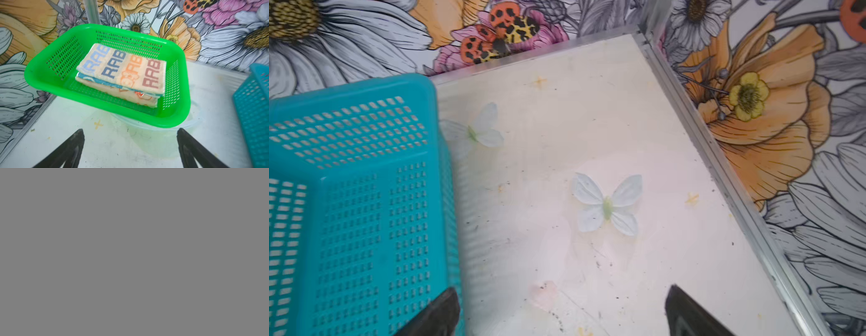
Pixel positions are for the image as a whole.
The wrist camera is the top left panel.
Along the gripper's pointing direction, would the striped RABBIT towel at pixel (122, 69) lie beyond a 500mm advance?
no
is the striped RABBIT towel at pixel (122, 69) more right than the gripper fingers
no
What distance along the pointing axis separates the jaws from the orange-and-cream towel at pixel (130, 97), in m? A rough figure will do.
0.16m
